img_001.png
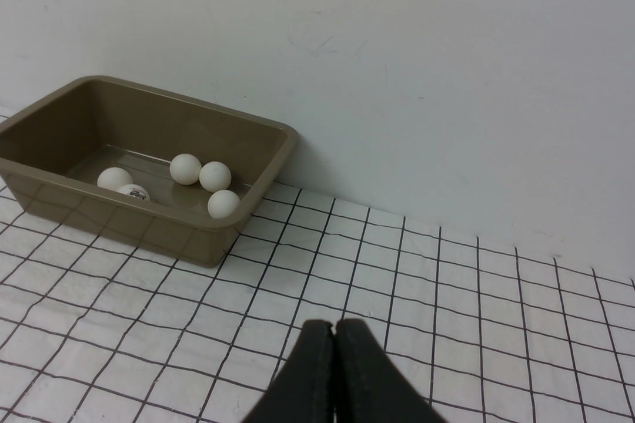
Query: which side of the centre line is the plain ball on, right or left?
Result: left
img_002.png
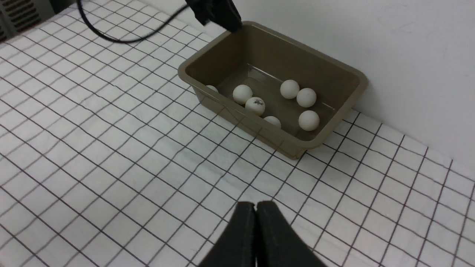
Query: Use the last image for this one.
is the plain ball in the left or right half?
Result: right
